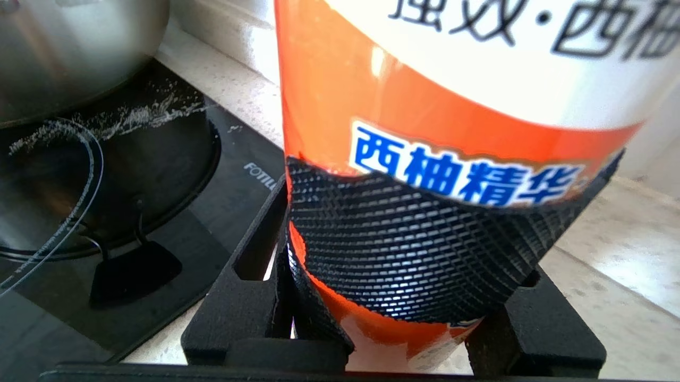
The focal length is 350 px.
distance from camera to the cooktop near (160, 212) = 181 mm
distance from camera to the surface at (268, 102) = 246 mm
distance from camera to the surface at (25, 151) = 210 mm
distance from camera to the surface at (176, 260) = 162 mm
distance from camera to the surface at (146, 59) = 266 mm
